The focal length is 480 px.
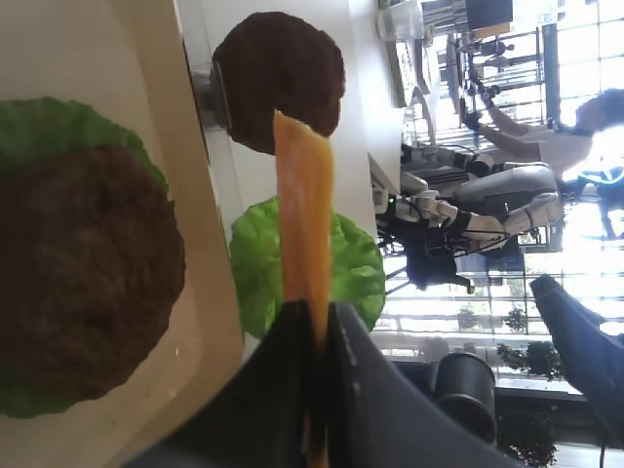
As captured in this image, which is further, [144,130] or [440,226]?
[440,226]

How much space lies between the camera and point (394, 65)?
1.175 metres

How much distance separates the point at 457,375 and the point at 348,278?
23.0 centimetres

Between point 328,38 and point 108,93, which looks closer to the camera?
point 108,93

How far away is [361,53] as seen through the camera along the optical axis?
0.917 m

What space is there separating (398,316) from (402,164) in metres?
2.232

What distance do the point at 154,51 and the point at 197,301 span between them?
0.474 feet

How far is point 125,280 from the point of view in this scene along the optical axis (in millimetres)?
186

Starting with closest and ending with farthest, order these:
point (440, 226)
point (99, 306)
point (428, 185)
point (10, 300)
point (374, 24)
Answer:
point (10, 300)
point (99, 306)
point (374, 24)
point (440, 226)
point (428, 185)

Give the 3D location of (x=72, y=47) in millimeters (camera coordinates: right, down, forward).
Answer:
(-109, -75, 218)

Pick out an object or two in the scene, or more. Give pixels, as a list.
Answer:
- cheese (304, 209)

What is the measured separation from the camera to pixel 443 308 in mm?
4036

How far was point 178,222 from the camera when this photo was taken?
0.278 m

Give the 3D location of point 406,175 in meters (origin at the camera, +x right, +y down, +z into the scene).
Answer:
(0.324, -0.134, 1.669)

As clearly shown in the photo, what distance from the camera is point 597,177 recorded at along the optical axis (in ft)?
4.566

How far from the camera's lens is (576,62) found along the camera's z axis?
141.71 inches

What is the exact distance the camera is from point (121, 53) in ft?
0.797

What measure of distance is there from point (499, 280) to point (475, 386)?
3936mm
